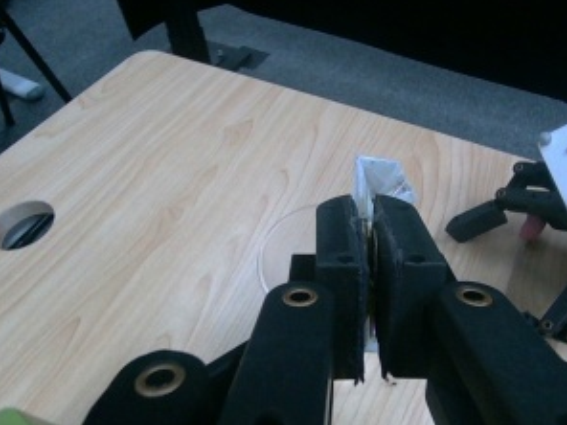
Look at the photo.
<question>Is the spot at pixel x=79, y=341 more in the foreground than the bench at x=156, y=161?</question>
<answer>yes</answer>
<question>Is the spot at pixel x=18, y=127 more in the foreground than the spot at pixel x=299, y=330?</question>
<answer>no</answer>
<question>Is the spot at pixel x=242, y=90 more in the foreground than the spot at pixel x=77, y=381?</question>
<answer>no</answer>
<question>Is the spot at pixel x=288, y=54 more in the foreground than the spot at pixel x=31, y=401?</question>
<answer>no</answer>
